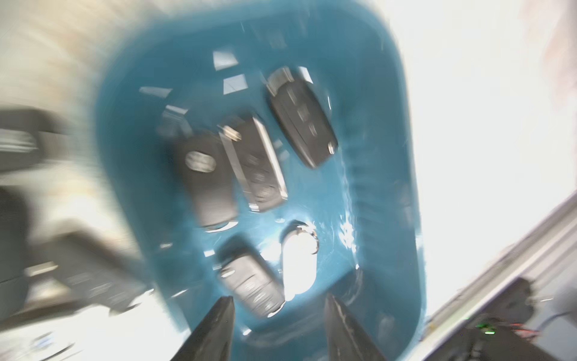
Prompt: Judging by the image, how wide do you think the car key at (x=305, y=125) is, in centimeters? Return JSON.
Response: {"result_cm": 3.5}

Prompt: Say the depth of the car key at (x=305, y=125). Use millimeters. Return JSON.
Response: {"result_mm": 152}

